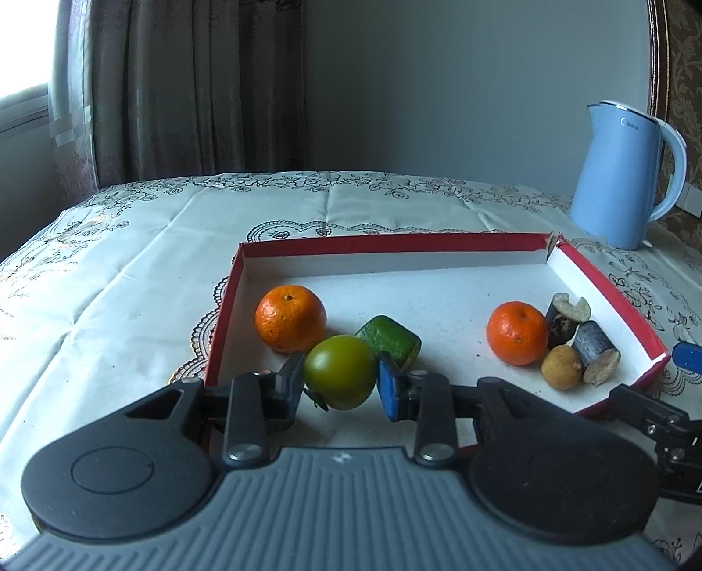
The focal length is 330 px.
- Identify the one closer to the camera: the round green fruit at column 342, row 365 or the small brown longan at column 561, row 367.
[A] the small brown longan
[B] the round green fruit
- B
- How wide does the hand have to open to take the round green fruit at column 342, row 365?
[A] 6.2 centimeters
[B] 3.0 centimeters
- B
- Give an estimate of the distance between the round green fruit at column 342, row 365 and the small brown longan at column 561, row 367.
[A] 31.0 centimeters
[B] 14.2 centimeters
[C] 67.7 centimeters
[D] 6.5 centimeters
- B
